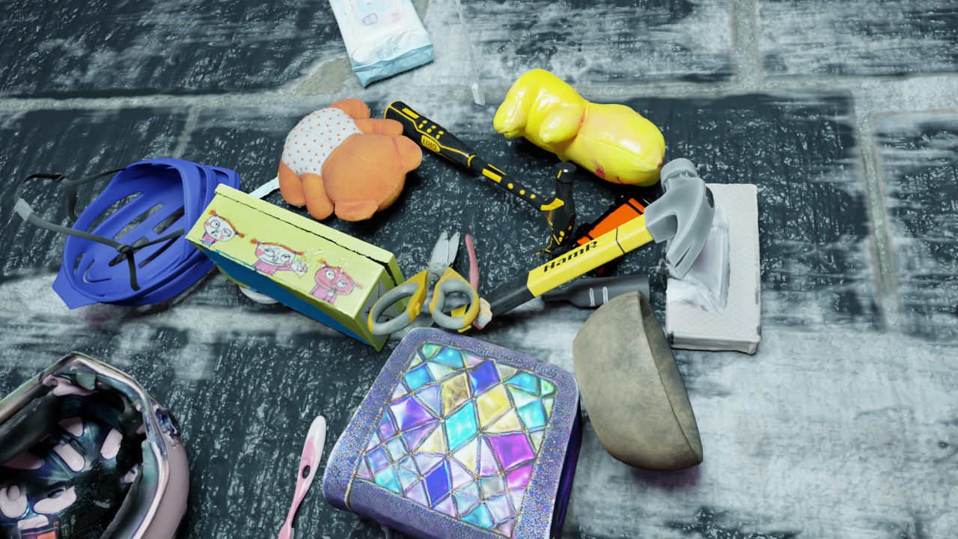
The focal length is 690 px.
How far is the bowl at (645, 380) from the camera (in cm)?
62.2
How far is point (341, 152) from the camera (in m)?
0.795
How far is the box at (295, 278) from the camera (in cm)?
75.5
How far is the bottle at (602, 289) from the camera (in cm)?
73.5
